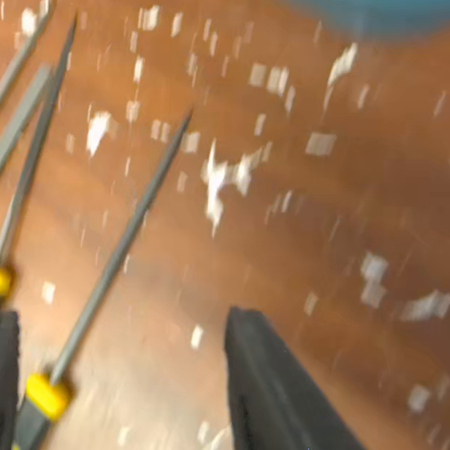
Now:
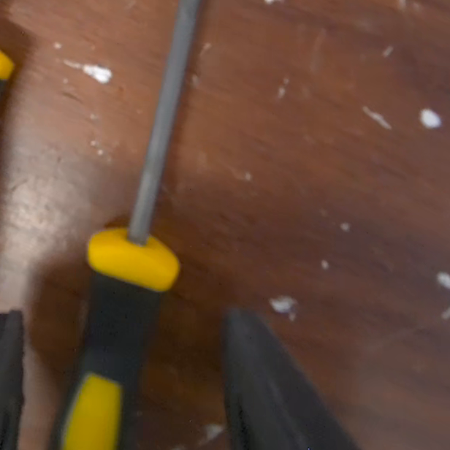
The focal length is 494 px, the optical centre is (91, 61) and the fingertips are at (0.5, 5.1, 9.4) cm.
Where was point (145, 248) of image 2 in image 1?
[54, 387]
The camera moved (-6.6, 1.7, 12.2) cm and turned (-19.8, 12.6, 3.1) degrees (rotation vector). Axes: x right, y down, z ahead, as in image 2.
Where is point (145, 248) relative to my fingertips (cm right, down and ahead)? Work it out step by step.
In image 1: (54, 387)
Lens distortion: small
Without the rotation = (54, 387) rotated by (19.8, -12.6, -3.1) degrees = (-34, 191)
Disparity in x = -34 − 145 = -179 px
Pixels from centre = -34 − 91 = -125 px
Depth = (focal length × move right − pixels from centre × move ahead) / disparity = (494 × (-6.6) − (-125) × 12.2) / (-179) = (-3260.4 − (-1525)) / (-179) = -1735.4 / (-179) = 9.7 cm
Right of the camera ≈ 1.1 cm
Down from the camera ≈ 3.4 cm
Offset = (right, down, depth) − fingertips = (1.1, 3.4, 9.7) − (0.5, 5.1, 9.4) = (0.6, -1.7, 0.3) cm
Between the fingers? maybe
